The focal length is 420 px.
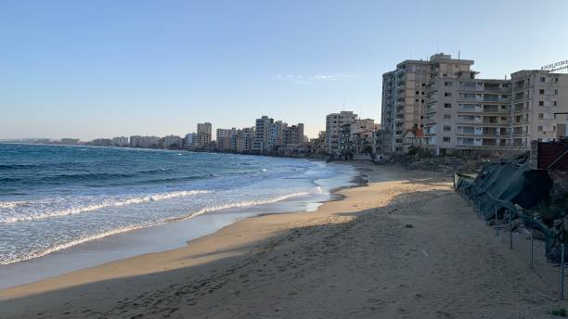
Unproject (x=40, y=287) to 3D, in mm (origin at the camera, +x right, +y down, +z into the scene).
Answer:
(-5426, 2863, 9359)

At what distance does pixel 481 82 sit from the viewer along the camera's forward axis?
77.5 meters

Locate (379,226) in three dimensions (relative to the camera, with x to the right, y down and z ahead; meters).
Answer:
(3.55, 2.51, 15.68)

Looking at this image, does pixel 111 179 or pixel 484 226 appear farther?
pixel 111 179

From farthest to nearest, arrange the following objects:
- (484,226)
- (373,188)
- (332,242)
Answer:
(373,188) > (484,226) > (332,242)

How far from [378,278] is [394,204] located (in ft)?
50.4

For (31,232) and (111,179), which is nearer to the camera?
(31,232)

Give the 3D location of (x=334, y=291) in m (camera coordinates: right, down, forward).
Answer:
(0.99, 2.58, 8.19)

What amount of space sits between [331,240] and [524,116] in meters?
72.2

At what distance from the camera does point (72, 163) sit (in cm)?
6906

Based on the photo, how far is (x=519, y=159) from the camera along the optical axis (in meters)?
23.2

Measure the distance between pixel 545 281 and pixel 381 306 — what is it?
157 inches

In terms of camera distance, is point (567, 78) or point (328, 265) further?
point (567, 78)

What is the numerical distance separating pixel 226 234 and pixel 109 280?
6578 mm

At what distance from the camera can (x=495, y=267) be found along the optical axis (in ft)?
32.3

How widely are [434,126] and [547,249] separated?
72741 mm

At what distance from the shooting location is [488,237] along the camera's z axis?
13320 millimetres

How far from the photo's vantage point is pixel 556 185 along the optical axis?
49.8 feet

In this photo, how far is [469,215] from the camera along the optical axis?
724 inches

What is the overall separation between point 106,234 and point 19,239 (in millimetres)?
2785

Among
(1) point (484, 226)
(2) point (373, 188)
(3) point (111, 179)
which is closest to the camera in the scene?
(1) point (484, 226)

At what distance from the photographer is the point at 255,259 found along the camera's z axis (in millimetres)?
11219

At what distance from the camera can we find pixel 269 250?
12.2m
